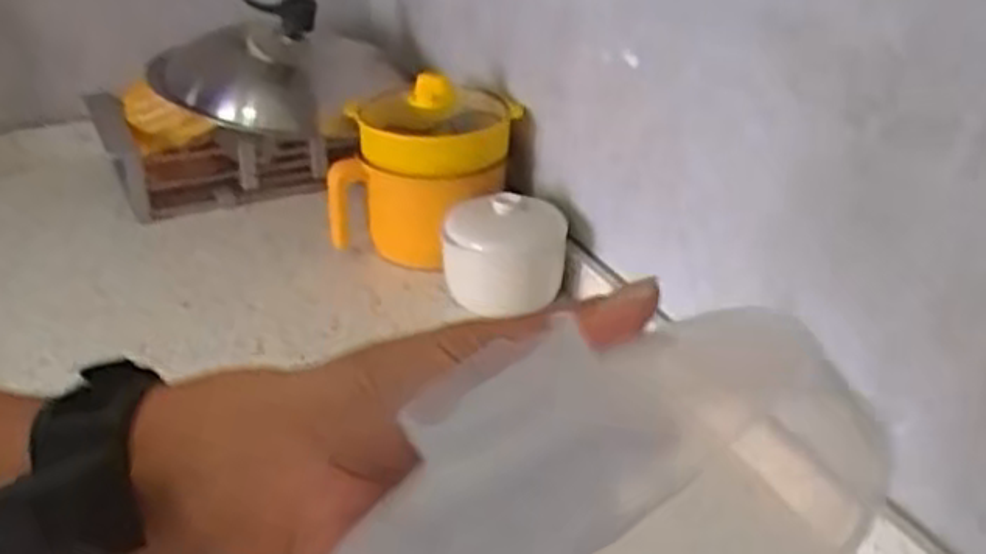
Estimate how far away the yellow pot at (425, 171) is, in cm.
112.4
